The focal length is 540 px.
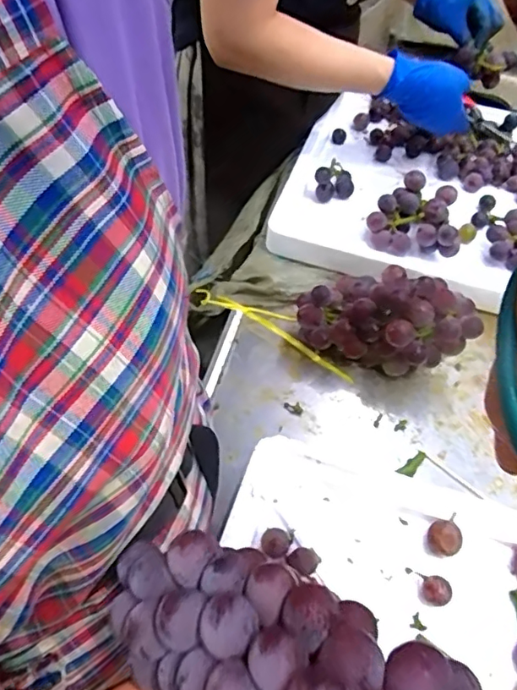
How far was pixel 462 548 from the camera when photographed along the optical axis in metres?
0.460

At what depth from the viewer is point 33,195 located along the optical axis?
19.7 centimetres

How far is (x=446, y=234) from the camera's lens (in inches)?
25.46

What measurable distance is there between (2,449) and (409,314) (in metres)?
0.436

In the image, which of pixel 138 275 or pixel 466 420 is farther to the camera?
pixel 466 420

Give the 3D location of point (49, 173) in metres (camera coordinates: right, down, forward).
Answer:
(-0.076, -0.063, 0.198)

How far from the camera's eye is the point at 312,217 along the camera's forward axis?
0.805m

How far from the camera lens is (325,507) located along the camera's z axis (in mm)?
477

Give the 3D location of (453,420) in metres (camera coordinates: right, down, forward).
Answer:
(0.203, 0.079, 0.562)

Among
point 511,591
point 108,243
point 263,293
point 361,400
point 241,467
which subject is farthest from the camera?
point 263,293

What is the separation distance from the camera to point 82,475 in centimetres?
23.4

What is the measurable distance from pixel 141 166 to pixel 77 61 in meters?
0.050

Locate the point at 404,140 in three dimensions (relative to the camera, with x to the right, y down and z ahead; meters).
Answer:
(0.234, -0.328, 0.867)

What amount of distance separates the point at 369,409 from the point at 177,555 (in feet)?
1.133

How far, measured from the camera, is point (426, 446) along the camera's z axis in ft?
1.772

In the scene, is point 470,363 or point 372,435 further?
point 470,363

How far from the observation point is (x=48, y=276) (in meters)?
0.207

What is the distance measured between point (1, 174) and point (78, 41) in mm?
56

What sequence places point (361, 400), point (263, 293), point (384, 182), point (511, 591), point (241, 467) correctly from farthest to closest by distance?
1. point (384, 182)
2. point (263, 293)
3. point (361, 400)
4. point (241, 467)
5. point (511, 591)

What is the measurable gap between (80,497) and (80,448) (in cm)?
2.5

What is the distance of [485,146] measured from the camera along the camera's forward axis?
83.7 centimetres

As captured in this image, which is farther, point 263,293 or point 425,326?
point 263,293

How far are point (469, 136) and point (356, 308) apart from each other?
0.467 m
